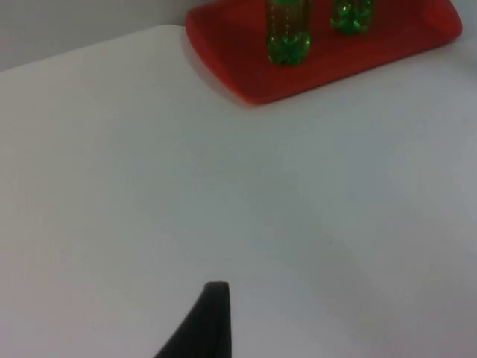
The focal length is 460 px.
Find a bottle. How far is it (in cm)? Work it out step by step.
Location: (288, 39)
Edges: (267, 32), (309, 32)
Size in pixels = 309 − 267 = 42 px
Physical size ≈ 5.8 cm
Depth = focal length × physical size ÷ size in pixels = 460 × 5.8 ÷ 42 = 63.5 cm
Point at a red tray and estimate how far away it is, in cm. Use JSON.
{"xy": [226, 29], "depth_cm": 71.2}
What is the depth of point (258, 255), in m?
0.459
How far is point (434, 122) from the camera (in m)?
0.565
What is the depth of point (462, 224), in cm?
46.9
